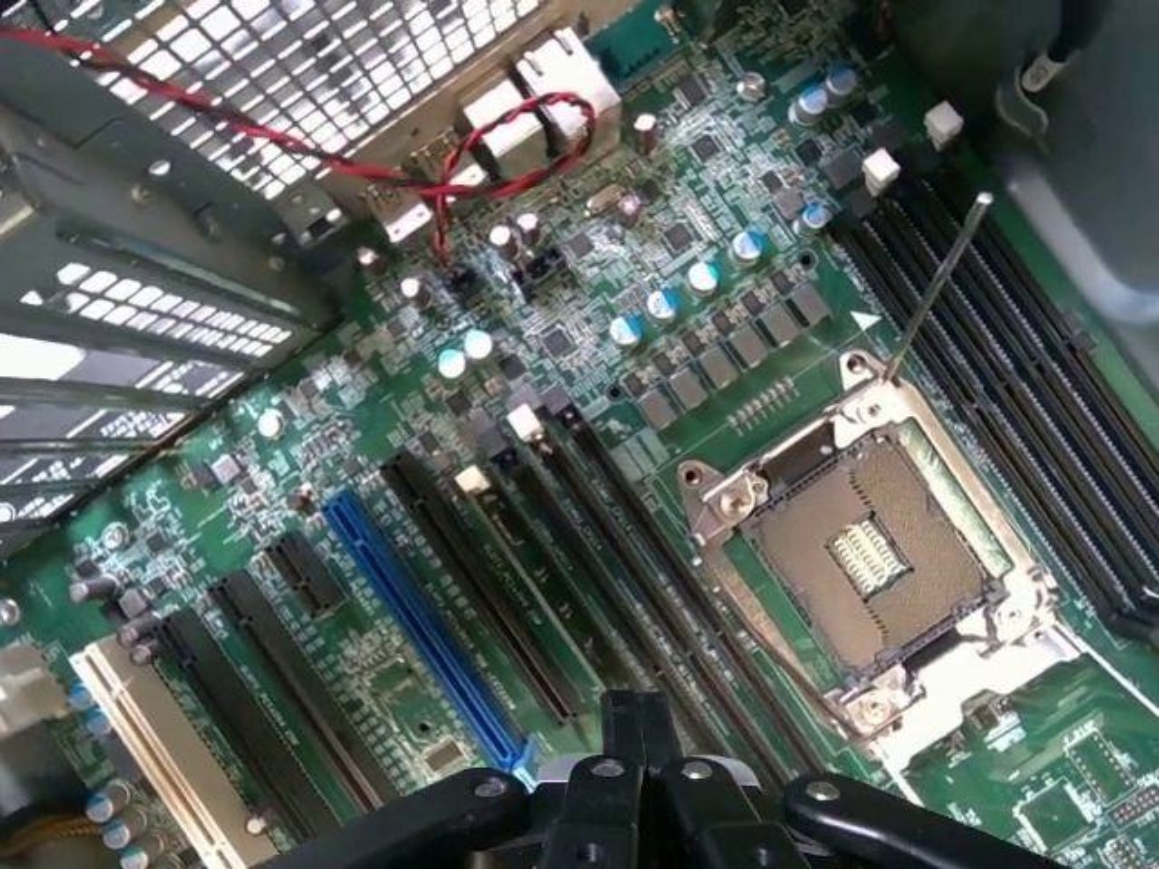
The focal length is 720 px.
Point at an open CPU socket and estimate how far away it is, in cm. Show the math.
Pixel: (886, 563)
Edges: (788, 436), (972, 703)
Apparent span = √((972 - 788)² + (703 - 436)²) = 324 px
Actual span ≈ 8.8 cm
Depth = focal length × actual span / apparent span = 720 × 8.8 / 324 = 19.6 cm
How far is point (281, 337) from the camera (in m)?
0.197
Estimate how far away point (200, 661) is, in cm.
20.3
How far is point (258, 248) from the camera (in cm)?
18.2
